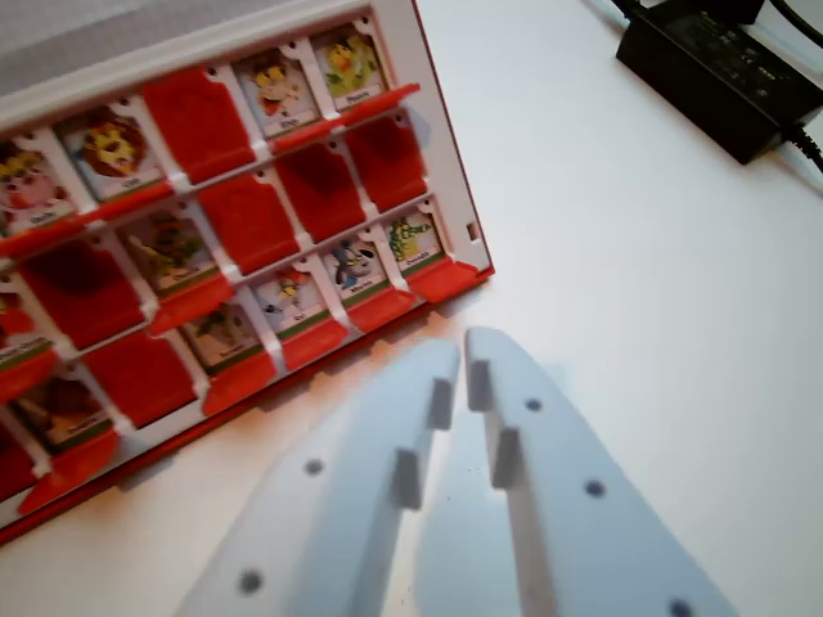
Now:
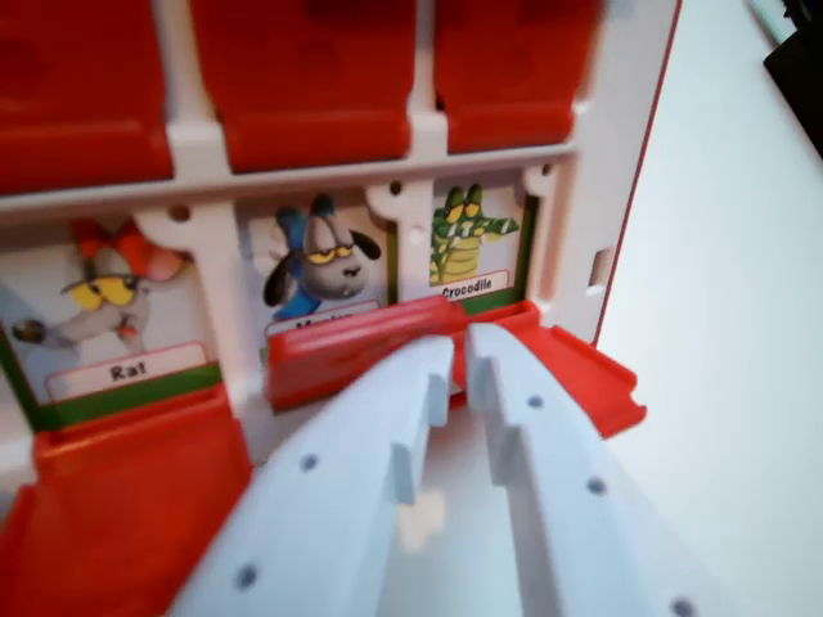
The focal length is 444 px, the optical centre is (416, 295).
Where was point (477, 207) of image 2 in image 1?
[407, 225]
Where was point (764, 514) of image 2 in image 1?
[620, 329]
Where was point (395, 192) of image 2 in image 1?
[368, 231]
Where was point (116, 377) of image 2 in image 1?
[296, 319]
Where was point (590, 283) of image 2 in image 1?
[472, 239]
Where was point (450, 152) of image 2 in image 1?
[381, 212]
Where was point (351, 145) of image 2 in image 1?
[346, 223]
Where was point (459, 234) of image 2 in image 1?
[404, 237]
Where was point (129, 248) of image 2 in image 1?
[291, 275]
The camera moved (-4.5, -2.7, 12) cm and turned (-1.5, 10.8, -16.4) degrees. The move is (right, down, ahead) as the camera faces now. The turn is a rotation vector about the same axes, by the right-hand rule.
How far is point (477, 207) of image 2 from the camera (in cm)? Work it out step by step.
Match in image 1: (407, 225)
Lens distortion: small
Without the rotation = (407, 225) rotated by (1.5, -10.8, 16.4) degrees = (345, 200)
Disparity in x = 345 - 477 = -132 px
Pixels from centre = 345 - 416 = -71 px
Depth = (focal length * move right - pixels from centre * move ahead) / disparity = (444 * (-4.5) - (-71) * 12) / (-132) = (-1998 - (-852)) / (-132) = -1146 / (-132) = 8.7 cm
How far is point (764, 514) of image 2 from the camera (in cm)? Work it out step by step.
Match in image 1: (620, 329)
Lens distortion: small
Without the rotation = (620, 329) rotated by (1.5, -10.8, 16.4) degrees = (512, 357)
Disparity in x = 512 - 764 = -252 px
Pixels from centre = 512 - 416 = 96 px
Depth = (focal length * move right - pixels from centre * move ahead) / disparity = (444 * (-4.5) - 96 * 12) / (-252) = (-1998 - 1152) / (-252) = -3150 / (-252) = 12.5 cm
